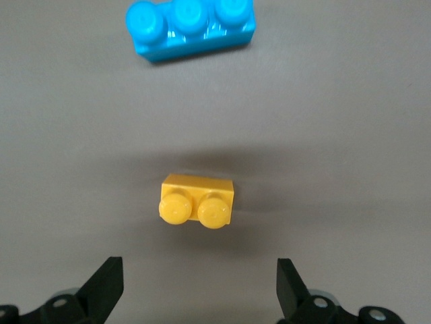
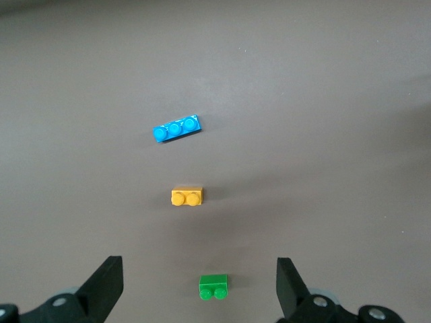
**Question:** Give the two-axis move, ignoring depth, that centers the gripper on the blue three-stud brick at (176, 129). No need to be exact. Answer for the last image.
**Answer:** 7 cm to the left and 10 cm up

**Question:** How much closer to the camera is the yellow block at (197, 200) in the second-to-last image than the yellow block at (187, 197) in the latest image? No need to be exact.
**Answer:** 32 cm

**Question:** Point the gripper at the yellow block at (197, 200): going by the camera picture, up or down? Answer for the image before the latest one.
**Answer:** up

